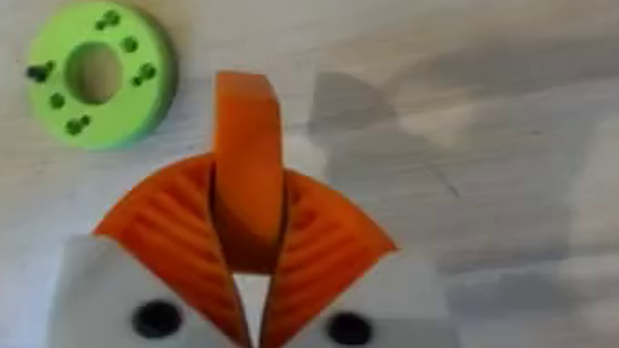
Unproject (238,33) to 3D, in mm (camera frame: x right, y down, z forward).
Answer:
(-42, -82, 383)

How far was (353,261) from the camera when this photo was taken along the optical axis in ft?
0.553

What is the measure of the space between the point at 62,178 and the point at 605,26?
0.321m

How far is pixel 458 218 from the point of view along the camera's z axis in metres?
0.372

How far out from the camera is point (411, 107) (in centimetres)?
37.2

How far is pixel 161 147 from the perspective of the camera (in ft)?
1.290

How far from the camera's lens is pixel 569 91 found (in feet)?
1.185

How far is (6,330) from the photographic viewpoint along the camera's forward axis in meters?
0.415

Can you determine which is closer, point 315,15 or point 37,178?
point 315,15

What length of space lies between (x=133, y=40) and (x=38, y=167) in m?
0.105

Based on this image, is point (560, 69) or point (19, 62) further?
point (19, 62)

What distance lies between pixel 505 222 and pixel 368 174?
77 mm

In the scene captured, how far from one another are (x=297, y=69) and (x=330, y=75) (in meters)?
0.019

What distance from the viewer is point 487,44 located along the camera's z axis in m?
0.365

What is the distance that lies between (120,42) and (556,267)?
0.269m

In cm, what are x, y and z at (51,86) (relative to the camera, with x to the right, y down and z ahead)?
(-15.4, -5.2, 38.1)

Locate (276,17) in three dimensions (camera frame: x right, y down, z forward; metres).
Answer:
(-0.020, -0.091, 0.380)

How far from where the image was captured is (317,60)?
378 millimetres

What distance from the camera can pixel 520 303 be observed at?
14.57 inches
